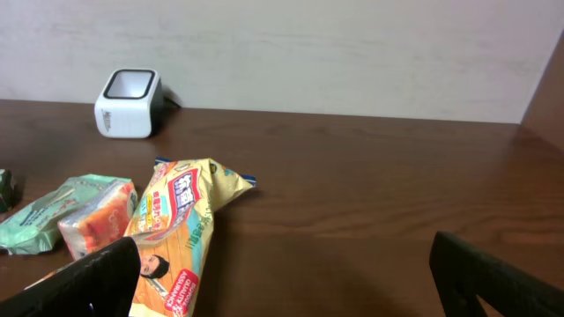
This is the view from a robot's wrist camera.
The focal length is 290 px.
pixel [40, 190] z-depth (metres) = 0.36
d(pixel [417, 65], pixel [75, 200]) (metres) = 0.59
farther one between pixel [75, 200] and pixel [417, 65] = pixel [417, 65]
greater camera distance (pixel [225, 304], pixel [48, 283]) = pixel [225, 304]
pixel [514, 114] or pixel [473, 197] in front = pixel [473, 197]
